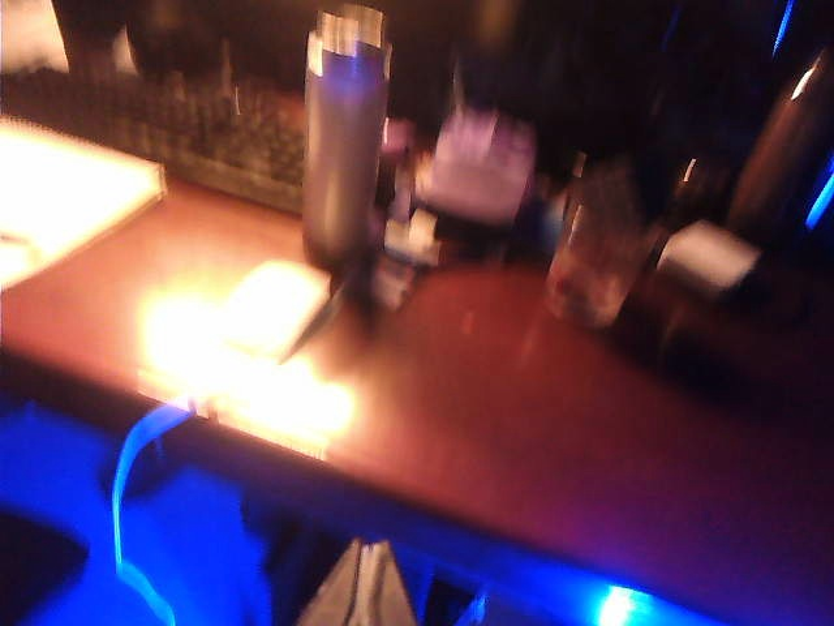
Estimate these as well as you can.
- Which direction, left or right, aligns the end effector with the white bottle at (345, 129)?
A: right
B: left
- B
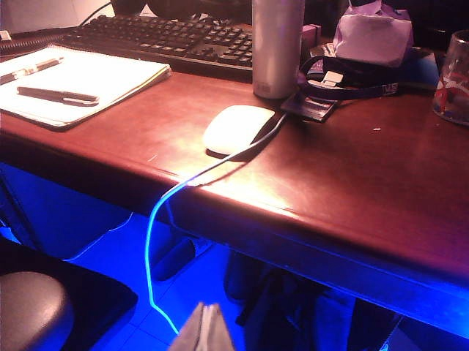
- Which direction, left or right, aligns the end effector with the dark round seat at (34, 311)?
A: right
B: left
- B
